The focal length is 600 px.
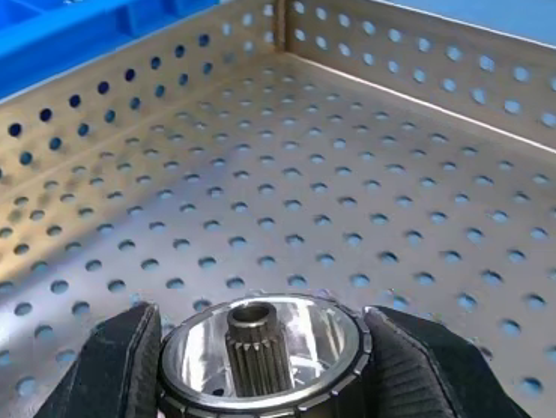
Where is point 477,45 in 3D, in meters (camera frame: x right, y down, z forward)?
(0.083, -0.068, 0.270)

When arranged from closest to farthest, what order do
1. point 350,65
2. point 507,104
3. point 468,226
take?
point 468,226 → point 507,104 → point 350,65

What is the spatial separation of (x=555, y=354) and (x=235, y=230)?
0.113 metres

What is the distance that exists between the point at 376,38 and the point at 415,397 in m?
0.248

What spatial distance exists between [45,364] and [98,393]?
0.422ft

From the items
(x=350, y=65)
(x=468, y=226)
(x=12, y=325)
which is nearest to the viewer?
(x=12, y=325)

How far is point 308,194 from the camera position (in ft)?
0.795

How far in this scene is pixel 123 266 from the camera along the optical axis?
0.699 feet

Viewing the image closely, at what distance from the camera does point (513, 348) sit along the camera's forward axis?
18.4 centimetres

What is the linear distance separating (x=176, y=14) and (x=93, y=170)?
8.9 cm

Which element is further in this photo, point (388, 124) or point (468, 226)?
point (388, 124)

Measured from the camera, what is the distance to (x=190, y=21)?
293 millimetres

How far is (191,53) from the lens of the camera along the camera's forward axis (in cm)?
30.2

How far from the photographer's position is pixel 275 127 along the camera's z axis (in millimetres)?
282

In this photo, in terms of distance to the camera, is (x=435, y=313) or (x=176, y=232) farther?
(x=176, y=232)

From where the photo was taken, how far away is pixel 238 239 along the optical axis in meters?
0.225

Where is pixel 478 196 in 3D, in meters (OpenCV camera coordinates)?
(0.075, -0.004, 0.238)

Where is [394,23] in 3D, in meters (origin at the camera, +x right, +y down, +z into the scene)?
(0.052, -0.085, 0.290)

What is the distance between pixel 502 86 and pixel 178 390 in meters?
0.229

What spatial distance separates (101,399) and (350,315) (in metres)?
0.043

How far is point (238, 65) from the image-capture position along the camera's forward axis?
32.7 centimetres

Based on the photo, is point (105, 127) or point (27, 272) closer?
point (27, 272)

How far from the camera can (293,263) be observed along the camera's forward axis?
213 millimetres
